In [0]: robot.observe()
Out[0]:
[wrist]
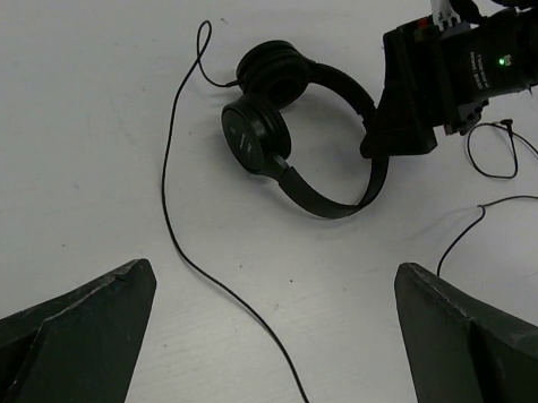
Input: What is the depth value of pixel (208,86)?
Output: 46.0cm.
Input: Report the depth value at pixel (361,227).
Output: 42.8cm.
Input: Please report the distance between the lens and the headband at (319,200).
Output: 38.8cm.
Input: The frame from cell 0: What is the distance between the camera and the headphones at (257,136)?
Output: 37.2cm.
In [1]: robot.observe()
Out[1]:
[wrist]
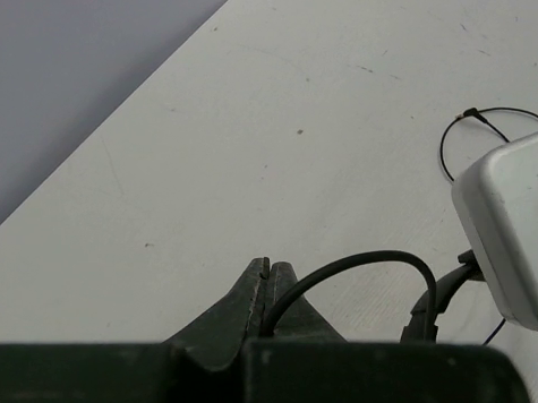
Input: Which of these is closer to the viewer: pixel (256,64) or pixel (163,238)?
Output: Pixel (163,238).
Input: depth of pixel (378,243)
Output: 42.9cm.
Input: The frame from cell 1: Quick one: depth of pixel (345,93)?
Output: 51.4cm.
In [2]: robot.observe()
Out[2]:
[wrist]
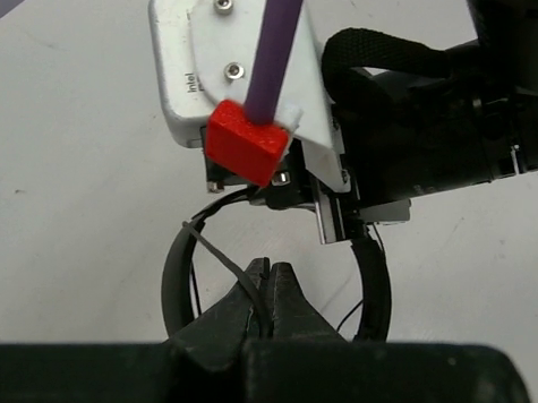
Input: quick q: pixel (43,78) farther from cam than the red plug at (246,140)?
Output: Yes.
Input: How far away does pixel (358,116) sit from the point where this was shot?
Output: 17.5cm.
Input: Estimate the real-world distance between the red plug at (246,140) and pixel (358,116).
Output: 8.7cm.
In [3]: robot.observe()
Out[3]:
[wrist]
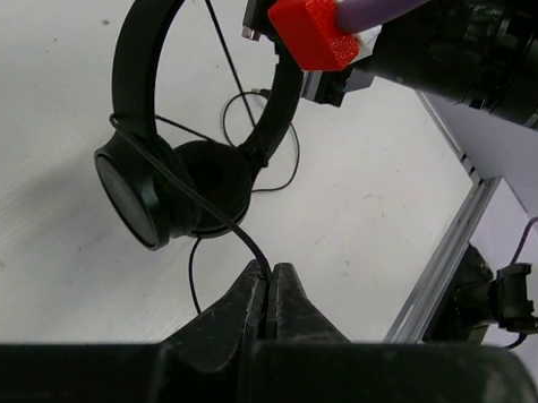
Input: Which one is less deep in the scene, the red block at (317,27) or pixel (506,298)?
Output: The red block at (317,27).
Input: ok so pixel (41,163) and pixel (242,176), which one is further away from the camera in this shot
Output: Pixel (41,163).
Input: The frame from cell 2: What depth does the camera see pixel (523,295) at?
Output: 44.3cm.
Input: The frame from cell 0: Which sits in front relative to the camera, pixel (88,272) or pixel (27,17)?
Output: Pixel (88,272).
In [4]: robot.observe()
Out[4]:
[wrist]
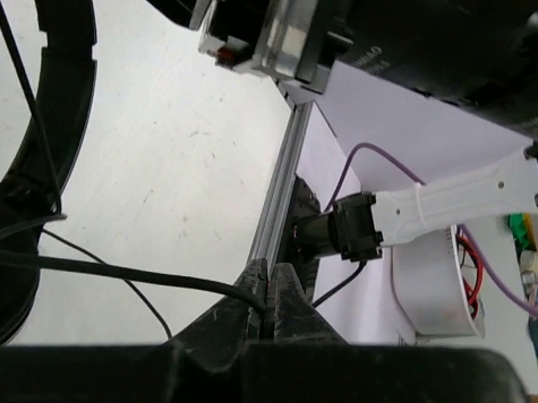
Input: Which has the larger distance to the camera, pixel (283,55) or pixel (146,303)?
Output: Pixel (146,303).
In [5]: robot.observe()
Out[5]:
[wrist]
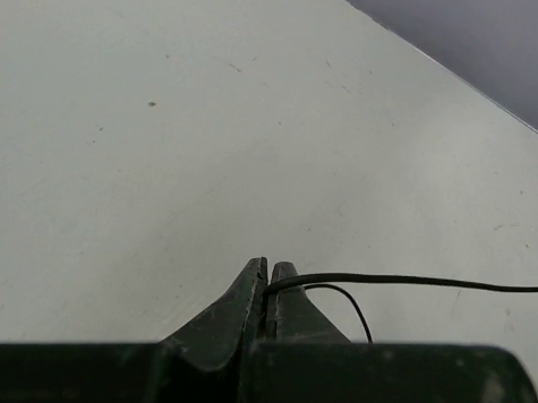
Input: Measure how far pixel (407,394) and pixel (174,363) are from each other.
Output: 2.1cm.
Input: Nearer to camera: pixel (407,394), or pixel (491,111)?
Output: Pixel (407,394).
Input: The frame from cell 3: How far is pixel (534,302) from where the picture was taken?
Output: 51.7cm.
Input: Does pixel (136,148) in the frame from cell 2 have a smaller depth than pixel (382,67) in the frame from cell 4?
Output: No.
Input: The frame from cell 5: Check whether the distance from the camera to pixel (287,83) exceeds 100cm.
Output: No.
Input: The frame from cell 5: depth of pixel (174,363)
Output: 4.0cm.
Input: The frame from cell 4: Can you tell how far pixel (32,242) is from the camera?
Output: 19.3cm.
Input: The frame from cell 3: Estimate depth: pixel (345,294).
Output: 54.1cm.
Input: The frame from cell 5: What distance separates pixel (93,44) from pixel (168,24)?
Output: 9.2cm.
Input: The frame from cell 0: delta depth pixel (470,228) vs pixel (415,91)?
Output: 11.9cm.
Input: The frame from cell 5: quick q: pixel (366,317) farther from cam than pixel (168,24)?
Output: No.
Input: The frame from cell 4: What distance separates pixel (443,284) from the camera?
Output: 90.8cm.
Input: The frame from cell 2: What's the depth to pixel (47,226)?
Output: 43.4cm.
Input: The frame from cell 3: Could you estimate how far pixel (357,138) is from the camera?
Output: 62.2cm.
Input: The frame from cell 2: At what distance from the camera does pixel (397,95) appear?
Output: 17.2cm.
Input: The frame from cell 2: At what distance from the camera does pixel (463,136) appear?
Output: 16.2cm.
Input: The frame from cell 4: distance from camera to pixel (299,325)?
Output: 8.8cm.
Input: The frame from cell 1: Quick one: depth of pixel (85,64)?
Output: 51.9cm.
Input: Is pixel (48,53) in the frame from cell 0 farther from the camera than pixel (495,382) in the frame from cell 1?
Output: Yes.
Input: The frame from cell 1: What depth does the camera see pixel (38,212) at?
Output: 52.3cm.
